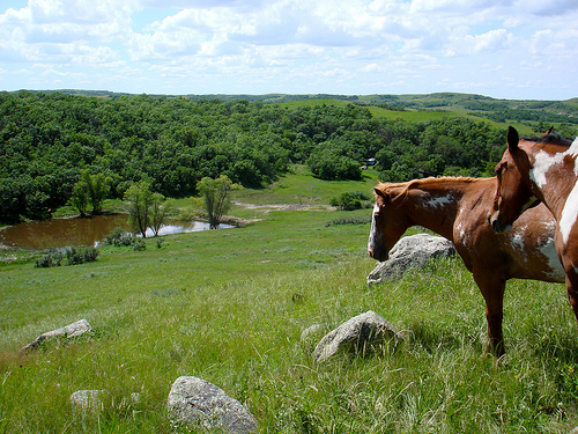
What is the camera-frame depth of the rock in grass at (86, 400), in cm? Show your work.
Edge pixels: (69, 399), (101, 399)
True span parallel to the image plane ≈ 31.9 cm
Span in the image = 101 − 69 = 32 px
Focal length ≈ 390 px
Distance = focal length × true span / span in the image = 390 × 31.9 / 32 = 388.8 cm
